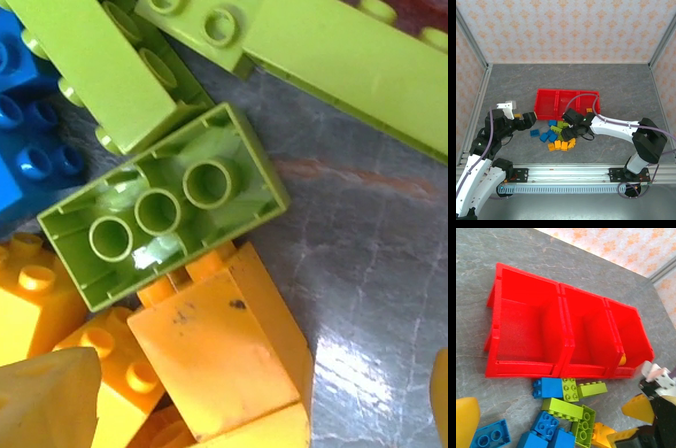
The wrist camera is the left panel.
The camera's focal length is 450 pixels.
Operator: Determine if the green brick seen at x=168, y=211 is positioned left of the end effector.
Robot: Yes.
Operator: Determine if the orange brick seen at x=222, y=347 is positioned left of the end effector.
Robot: Yes.
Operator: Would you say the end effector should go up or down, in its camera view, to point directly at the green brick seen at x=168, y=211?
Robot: up
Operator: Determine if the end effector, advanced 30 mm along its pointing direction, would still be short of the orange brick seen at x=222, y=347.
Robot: No.
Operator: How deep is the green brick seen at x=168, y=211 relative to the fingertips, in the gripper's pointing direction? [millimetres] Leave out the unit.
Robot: 45
